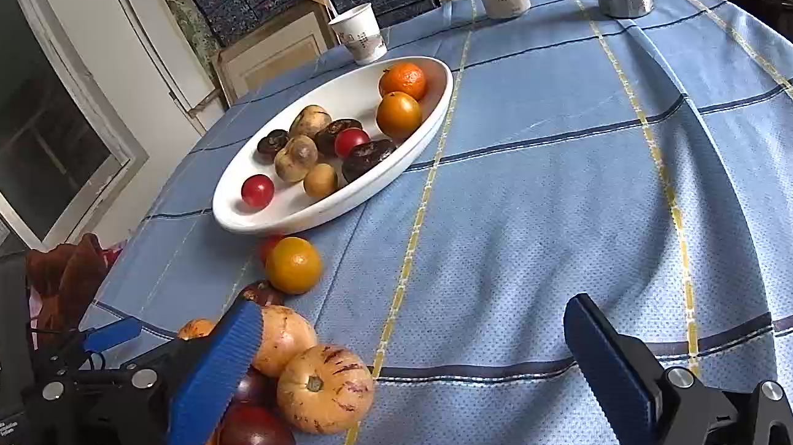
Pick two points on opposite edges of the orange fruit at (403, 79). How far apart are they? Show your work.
Real size ≈ 4.3 cm
Edges: (381, 77), (426, 82)
Size in the image = √((426 - 381)² + (82 - 77)²) = 45 px
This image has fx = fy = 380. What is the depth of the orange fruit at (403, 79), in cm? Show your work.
Distance = focal length × real size / size in the image = 380 × 4.3 / 45 = 36.3 cm
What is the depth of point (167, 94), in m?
1.33
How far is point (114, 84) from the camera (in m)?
1.10
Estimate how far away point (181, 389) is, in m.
0.06
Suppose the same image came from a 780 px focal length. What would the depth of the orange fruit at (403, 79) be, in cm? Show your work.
Distance = focal length × real size / size in the image = 780 × 4.3 / 45 = 74.5 cm
